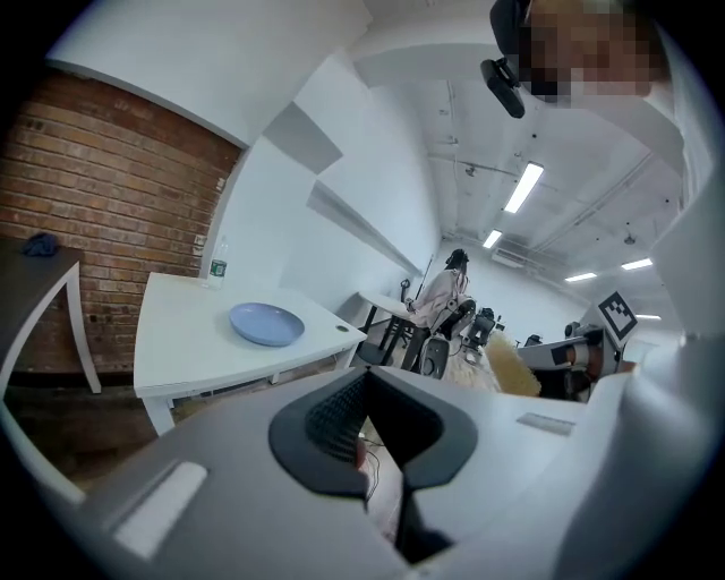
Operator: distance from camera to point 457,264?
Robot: 1.4 m
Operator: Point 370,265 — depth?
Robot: 2.3 m
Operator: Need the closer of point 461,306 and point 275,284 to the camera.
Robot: point 275,284
